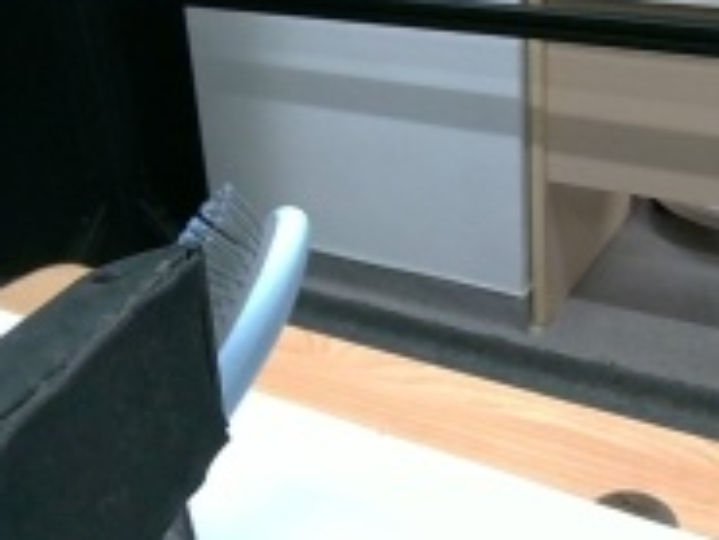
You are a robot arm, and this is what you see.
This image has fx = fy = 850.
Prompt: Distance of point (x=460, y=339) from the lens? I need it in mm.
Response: Point (x=460, y=339) is at a depth of 1707 mm.

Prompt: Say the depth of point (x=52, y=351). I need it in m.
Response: From the viewpoint of this photo, point (x=52, y=351) is 0.08 m away.

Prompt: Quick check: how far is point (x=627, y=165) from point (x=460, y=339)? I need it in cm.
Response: Straight-line distance, point (x=627, y=165) to point (x=460, y=339): 50 cm.

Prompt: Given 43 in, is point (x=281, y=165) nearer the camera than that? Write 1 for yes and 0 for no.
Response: 0

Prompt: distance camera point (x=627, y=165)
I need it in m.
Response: In this image, the depth of point (x=627, y=165) is roughly 1.45 m.

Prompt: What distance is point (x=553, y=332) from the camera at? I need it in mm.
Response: Looking through the camera, point (x=553, y=332) is about 1691 mm away.

